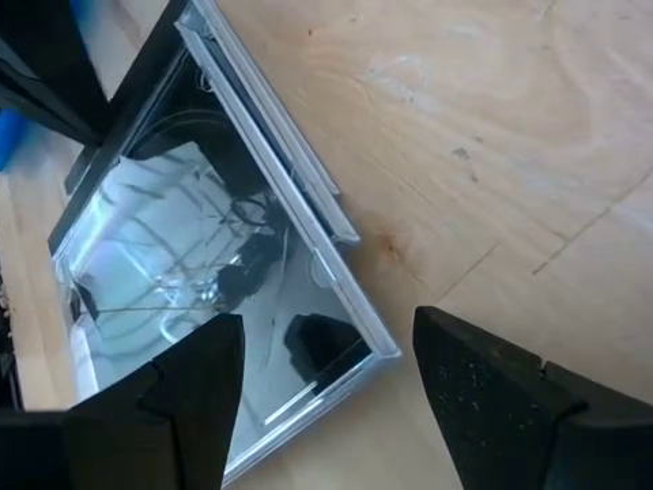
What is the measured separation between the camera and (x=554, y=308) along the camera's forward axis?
4.08 inches

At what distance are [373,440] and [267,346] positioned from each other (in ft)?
0.135

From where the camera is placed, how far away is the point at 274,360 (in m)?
0.136

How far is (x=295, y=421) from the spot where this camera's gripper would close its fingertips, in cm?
3.8

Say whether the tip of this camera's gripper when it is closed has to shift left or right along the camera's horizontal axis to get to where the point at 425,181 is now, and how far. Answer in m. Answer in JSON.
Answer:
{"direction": "right", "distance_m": 0.025}

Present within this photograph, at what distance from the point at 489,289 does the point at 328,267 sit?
41 millimetres

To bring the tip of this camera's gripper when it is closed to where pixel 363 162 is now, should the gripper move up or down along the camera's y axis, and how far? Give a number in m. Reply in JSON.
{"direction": "up", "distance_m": 0.045}

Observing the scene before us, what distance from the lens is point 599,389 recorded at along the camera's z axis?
6.9 centimetres

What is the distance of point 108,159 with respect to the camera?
0.631 ft

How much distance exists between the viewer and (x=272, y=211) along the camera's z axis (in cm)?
14.2

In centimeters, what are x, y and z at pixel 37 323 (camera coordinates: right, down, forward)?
(-19.0, 5.1, 27.5)

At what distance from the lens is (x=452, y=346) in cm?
8.9

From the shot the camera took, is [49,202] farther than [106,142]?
Yes

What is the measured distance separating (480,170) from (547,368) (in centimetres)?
5.7

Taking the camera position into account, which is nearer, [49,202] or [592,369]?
[592,369]

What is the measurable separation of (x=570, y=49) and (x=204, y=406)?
0.367ft

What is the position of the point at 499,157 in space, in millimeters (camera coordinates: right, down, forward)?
(43, -22, 115)

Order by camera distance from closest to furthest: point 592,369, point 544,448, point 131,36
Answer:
point 544,448, point 592,369, point 131,36

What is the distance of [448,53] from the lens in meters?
0.127

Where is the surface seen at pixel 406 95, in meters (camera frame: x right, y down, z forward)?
(0.023, -0.044, 0.133)

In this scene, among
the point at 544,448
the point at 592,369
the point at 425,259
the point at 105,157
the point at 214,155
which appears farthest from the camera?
the point at 105,157

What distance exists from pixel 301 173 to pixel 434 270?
1.92 inches

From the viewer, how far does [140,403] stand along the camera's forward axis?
0.192 feet

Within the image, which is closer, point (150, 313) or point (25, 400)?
point (150, 313)

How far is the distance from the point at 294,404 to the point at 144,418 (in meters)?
0.080

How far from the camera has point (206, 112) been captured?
0.534 feet

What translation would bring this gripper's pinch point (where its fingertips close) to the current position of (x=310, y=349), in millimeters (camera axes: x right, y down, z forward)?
(-6, 11, 19)
